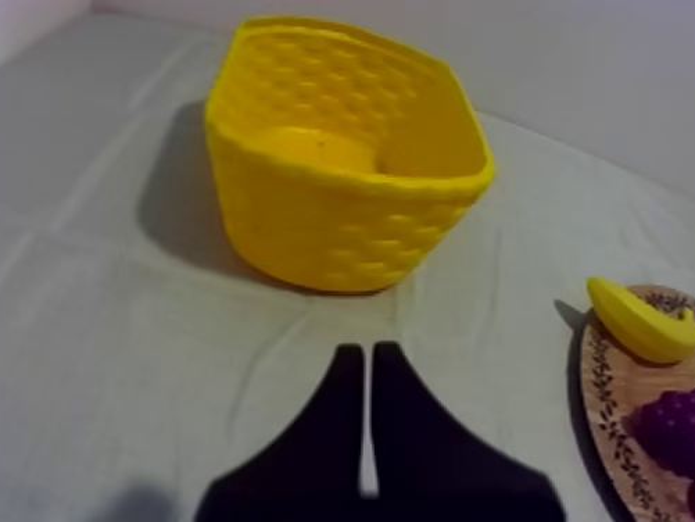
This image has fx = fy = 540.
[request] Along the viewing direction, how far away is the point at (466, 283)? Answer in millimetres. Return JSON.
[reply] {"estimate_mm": 438}
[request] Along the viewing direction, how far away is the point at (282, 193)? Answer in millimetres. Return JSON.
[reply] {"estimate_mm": 299}
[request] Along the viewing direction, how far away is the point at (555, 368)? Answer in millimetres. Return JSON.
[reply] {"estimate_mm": 389}
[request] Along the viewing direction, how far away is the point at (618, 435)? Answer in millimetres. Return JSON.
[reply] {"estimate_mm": 340}
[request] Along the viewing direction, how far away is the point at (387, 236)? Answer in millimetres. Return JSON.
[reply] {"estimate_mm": 330}
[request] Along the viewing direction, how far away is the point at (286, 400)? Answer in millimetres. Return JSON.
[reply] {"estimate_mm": 311}
